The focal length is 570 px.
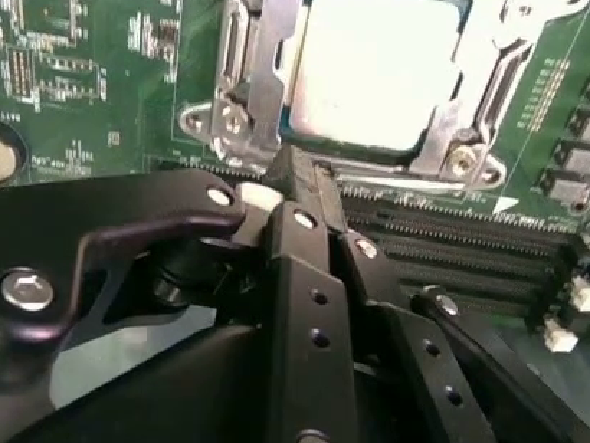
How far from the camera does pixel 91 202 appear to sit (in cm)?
8.9

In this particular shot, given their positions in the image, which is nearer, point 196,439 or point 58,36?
point 196,439

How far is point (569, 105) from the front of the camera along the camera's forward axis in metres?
0.171

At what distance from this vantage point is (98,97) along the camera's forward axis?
0.570 feet

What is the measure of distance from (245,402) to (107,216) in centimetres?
3.6

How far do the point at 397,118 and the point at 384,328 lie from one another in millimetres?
84

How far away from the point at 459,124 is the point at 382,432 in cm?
11.0

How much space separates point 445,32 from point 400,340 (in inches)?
3.67

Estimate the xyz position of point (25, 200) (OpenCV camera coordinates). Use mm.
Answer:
(-40, -3, 81)

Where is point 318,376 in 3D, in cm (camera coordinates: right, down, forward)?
(0.3, 2.0, 7.5)

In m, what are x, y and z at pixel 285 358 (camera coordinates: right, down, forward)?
(-0.001, 0.018, 0.075)

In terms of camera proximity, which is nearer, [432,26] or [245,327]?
[245,327]

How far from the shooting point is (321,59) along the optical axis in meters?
0.157

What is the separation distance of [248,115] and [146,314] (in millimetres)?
82

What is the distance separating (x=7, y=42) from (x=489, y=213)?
0.162m

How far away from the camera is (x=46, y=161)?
0.188 meters

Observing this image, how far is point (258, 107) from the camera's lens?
0.546 feet

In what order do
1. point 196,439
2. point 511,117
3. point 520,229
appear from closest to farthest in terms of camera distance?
point 196,439, point 511,117, point 520,229

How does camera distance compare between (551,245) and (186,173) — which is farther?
(551,245)

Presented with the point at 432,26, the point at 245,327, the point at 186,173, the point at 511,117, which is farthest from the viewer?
the point at 511,117

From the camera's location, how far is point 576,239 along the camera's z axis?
195 mm

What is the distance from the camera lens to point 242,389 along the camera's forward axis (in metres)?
0.077

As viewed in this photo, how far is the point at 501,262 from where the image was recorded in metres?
0.203
